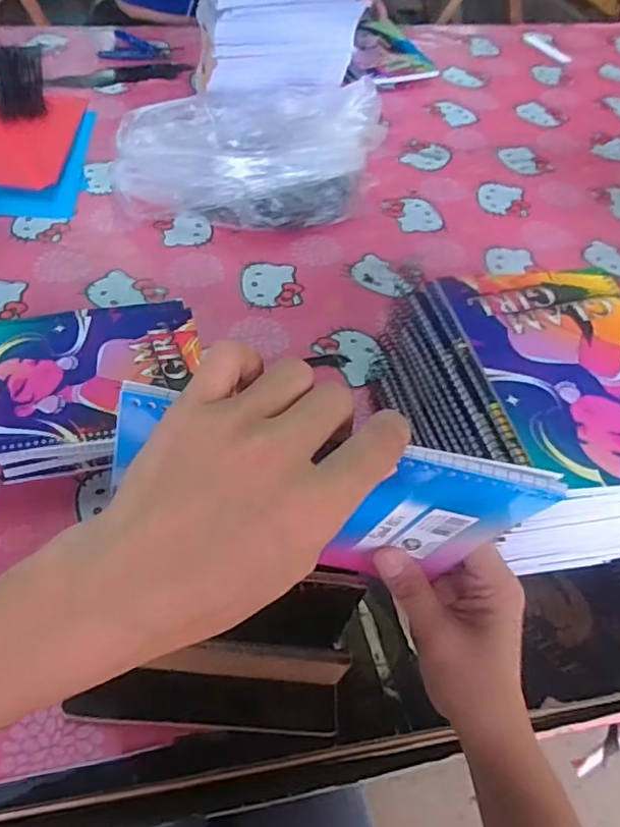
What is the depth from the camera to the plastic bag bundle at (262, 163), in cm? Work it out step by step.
Opposite edges: (111, 168), (378, 144)
Physical size parallel to the image plane ≈ 35.4 cm
Size in the image = √((378 − 111)² + (168 − 144)²) = 268 px
Focal length ≈ 600 px
Depth = focal length × physical size / size in the image = 600 × 35.4 / 268 = 79.3 cm
